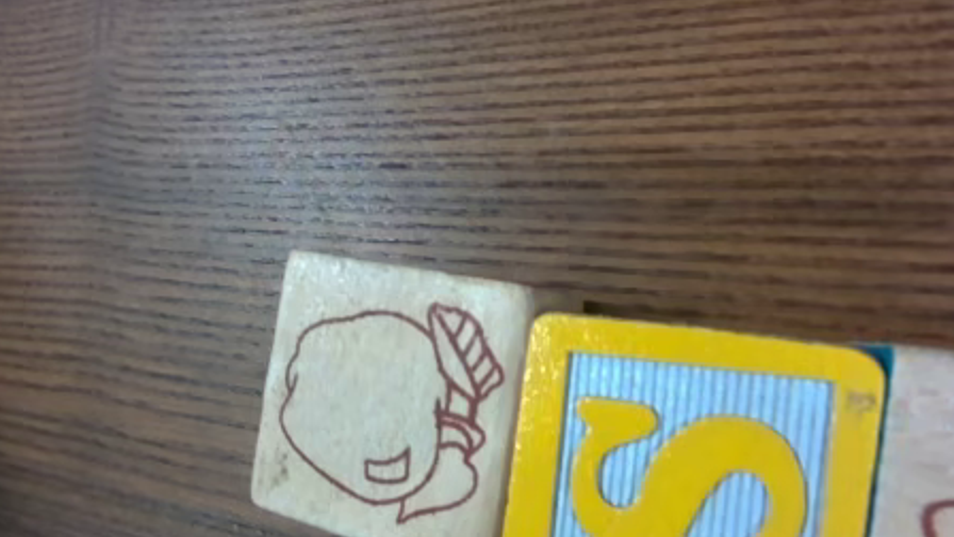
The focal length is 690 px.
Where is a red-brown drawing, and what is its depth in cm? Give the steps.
Location: (388, 414)
Edges: (364, 501), (408, 319)
Apparent span = sqrt((408 - 364)^2 + (501 - 319)^2) = 187 px
True span ≈ 2.0 cm
Distance from the camera = focal length * true span / apparent span = 690 * 2.0 / 187 = 7.4 cm
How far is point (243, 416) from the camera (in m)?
0.118
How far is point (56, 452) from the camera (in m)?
0.135
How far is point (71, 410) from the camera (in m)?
0.134
